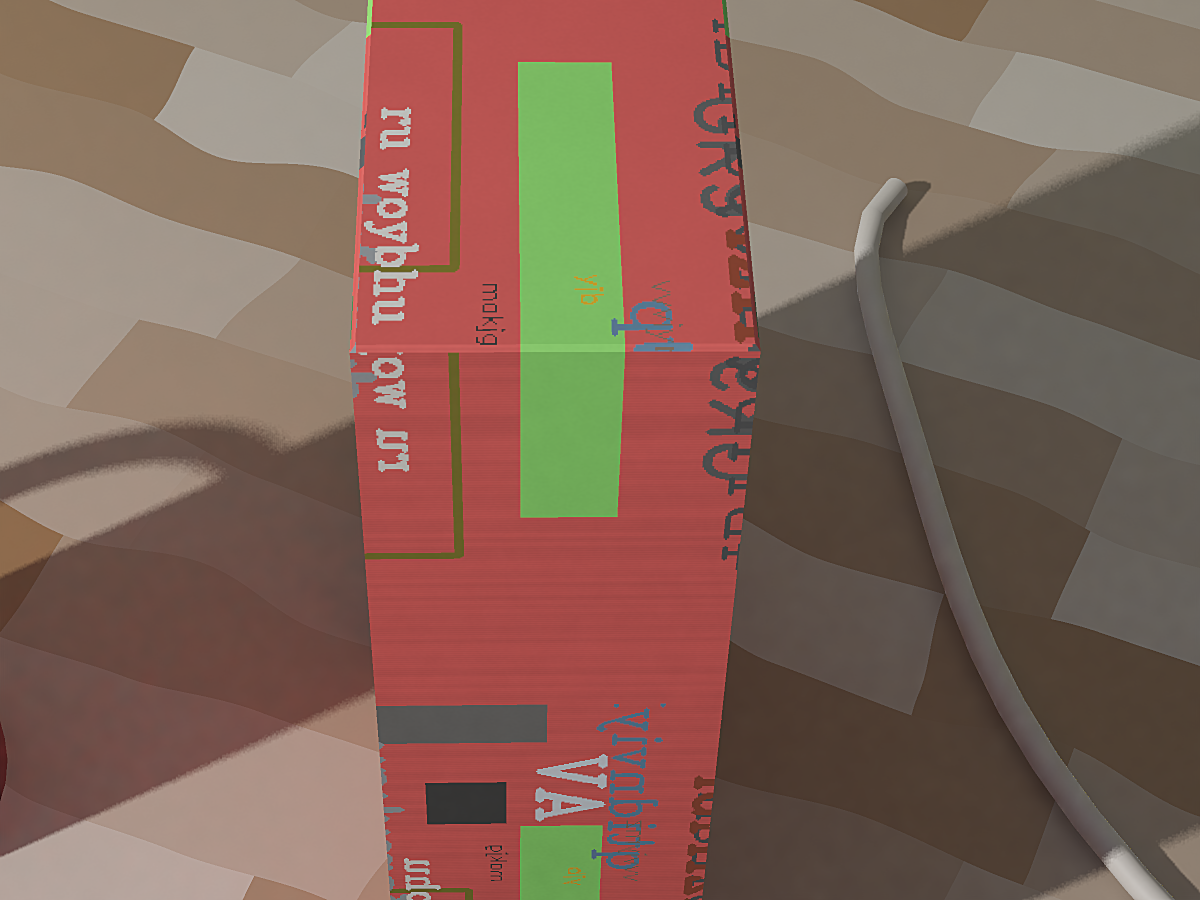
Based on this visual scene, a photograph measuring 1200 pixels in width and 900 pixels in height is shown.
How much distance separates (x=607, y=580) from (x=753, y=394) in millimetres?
48

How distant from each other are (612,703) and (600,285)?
0.088m

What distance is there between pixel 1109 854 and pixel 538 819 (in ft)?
0.509

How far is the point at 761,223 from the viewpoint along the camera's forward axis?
0.673 m

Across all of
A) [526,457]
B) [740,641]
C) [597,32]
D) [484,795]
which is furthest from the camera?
[740,641]

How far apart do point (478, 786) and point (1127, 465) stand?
0.246 meters

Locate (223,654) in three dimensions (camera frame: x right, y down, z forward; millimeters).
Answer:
(-87, 47, 573)

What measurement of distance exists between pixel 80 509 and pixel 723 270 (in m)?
0.282

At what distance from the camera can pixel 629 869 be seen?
457mm

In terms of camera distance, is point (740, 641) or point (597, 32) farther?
point (740, 641)

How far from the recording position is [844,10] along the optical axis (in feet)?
2.410

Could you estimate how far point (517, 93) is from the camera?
0.387 metres

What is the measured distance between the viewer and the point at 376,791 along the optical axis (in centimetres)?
54.9

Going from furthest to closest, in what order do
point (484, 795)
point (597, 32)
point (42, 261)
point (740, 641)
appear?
point (42, 261)
point (740, 641)
point (484, 795)
point (597, 32)

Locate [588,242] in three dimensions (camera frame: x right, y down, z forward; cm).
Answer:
(-0.2, -3.1, 36.5)

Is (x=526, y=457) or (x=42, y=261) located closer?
(x=526, y=457)

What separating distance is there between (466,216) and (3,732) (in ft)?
0.794

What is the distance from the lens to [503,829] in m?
0.445

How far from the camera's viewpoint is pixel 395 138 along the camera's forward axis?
1.245 ft

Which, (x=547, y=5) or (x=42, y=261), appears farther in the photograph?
(x=42, y=261)

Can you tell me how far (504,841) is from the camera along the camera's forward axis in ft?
1.471

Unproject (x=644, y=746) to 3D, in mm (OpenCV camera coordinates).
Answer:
(8, 51, 427)

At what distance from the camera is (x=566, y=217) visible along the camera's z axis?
0.369 metres
